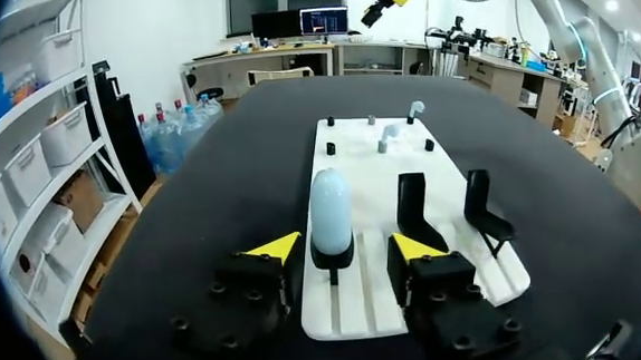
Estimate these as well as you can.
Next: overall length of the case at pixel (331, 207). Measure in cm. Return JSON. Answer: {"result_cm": 5.1}
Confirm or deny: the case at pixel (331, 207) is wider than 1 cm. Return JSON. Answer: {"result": true}
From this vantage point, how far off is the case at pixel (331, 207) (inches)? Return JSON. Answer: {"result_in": 4.9}
